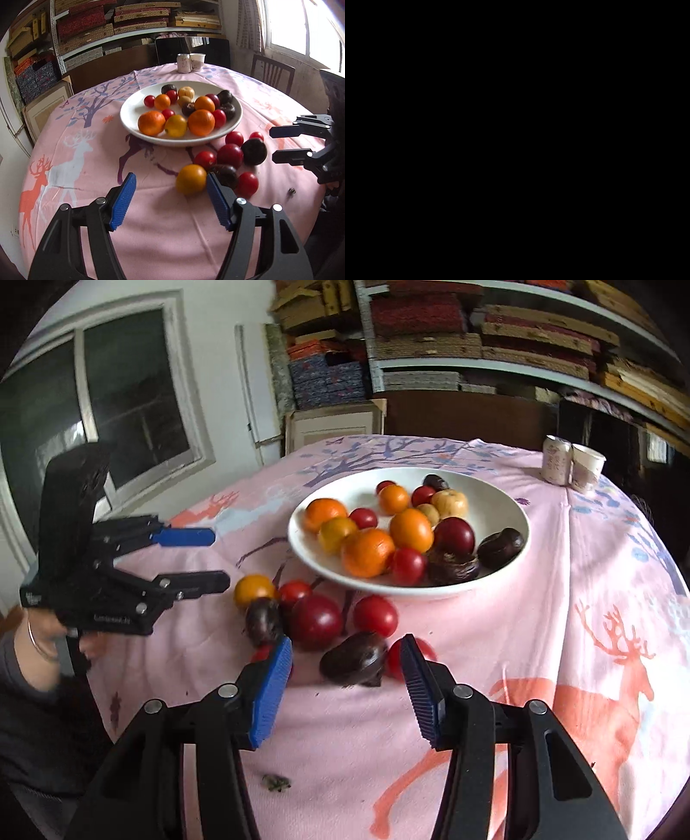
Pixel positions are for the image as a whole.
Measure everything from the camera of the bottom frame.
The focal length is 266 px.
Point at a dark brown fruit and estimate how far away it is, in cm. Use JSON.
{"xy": [355, 659], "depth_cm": 14.4}
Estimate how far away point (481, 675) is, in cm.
14.9
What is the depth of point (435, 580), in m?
0.20
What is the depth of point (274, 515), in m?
0.38
